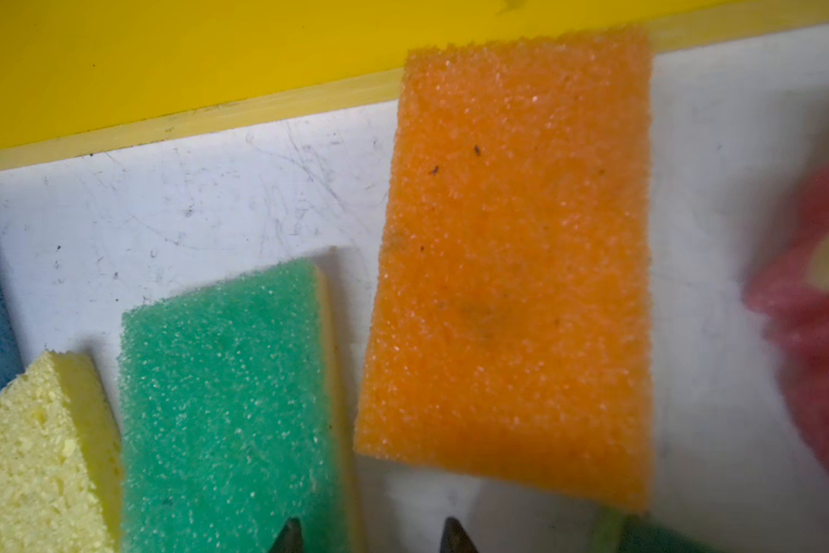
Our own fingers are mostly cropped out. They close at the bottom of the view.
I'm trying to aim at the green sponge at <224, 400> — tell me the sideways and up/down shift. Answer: left by 4.4 centimetres / up by 1.7 centimetres
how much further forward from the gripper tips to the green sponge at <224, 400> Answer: approx. 3.0 centimetres
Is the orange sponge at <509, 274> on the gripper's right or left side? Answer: right
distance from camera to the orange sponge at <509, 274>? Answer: approx. 9.8 centimetres
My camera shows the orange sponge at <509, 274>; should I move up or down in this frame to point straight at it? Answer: up
